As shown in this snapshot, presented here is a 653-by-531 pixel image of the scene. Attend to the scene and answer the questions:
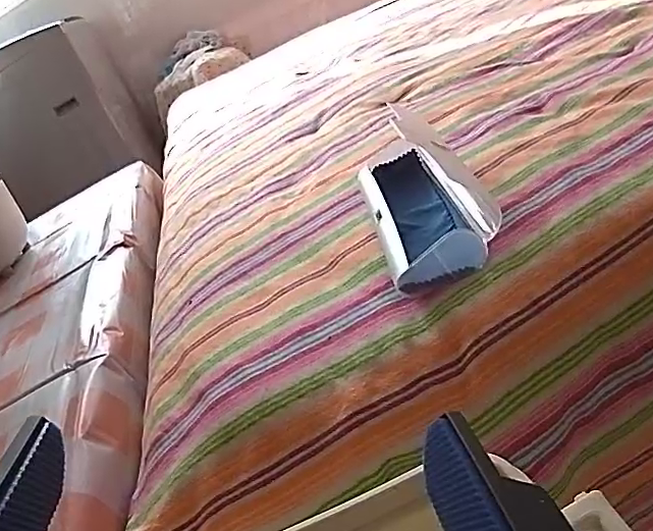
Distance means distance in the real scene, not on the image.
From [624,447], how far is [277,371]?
19.9 centimetres

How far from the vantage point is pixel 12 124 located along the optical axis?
200.0cm

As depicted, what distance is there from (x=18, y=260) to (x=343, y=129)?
1.765 ft

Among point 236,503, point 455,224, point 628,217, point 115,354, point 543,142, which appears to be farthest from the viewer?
point 115,354

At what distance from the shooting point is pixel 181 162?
927 mm

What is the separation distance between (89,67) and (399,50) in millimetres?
1532

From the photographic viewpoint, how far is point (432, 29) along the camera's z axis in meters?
0.910

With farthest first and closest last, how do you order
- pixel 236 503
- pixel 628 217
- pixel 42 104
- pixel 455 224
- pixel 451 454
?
pixel 42 104 > pixel 455 224 > pixel 628 217 > pixel 236 503 > pixel 451 454

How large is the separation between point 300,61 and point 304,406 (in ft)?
3.040

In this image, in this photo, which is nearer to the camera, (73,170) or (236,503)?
(236,503)

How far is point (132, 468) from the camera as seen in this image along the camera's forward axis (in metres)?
0.381

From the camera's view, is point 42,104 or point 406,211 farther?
point 42,104

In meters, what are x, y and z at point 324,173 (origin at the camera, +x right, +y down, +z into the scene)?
(-0.001, -0.082, 0.557)

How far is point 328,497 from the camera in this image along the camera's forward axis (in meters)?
0.282

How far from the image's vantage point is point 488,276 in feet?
1.061

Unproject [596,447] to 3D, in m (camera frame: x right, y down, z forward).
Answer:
(0.147, 0.095, 0.304)

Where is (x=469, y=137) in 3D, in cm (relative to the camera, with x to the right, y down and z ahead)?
(11.4, -10.0, 48.0)

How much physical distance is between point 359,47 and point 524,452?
834mm

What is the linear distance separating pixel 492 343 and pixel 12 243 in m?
0.752

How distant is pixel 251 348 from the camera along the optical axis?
364 millimetres

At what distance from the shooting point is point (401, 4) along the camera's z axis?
4.103 feet

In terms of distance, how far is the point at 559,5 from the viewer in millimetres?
731
